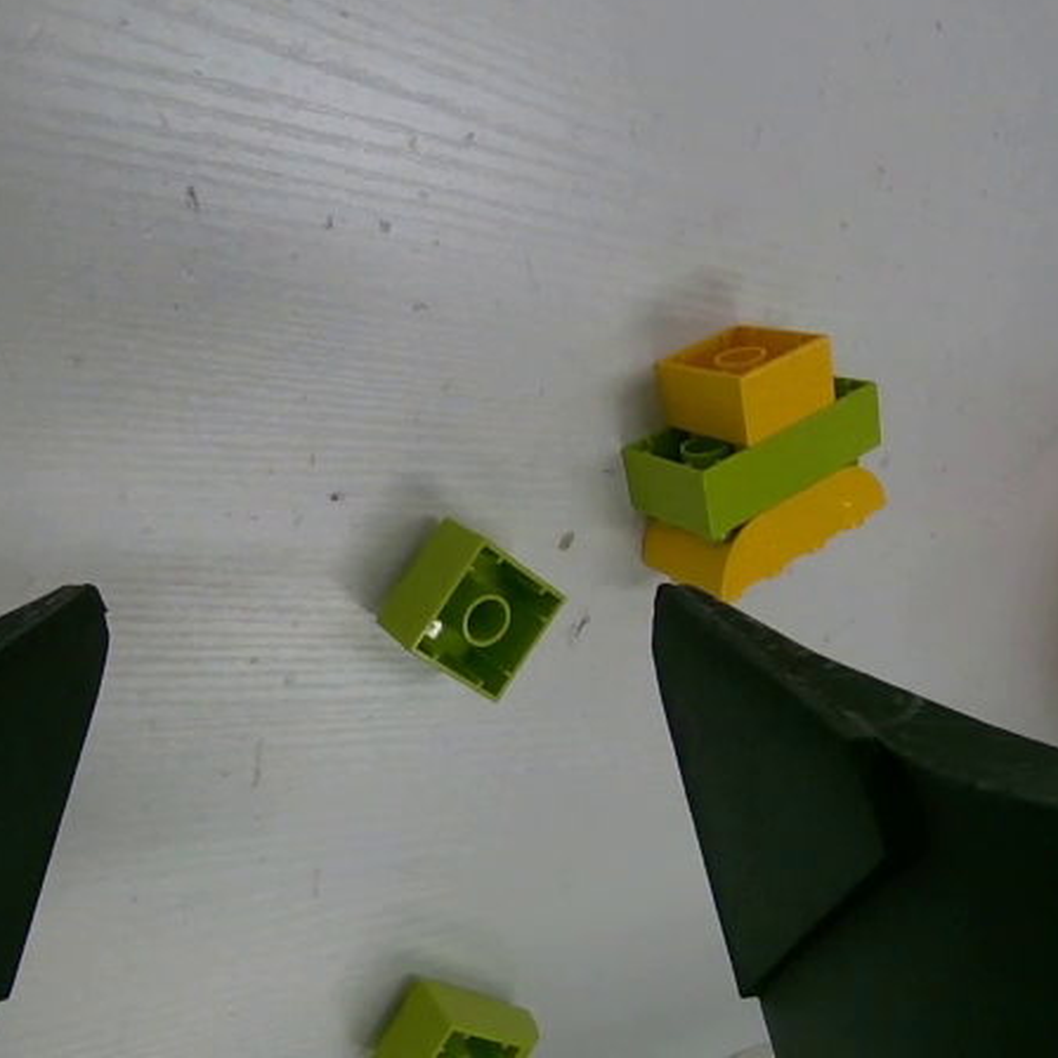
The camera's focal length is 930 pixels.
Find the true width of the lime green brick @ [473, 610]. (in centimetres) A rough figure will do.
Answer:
The real-world width of the lime green brick @ [473, 610] is close to 4cm.
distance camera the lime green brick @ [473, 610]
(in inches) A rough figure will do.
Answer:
From where the picture was taken, the lime green brick @ [473, 610] is about 9in away.
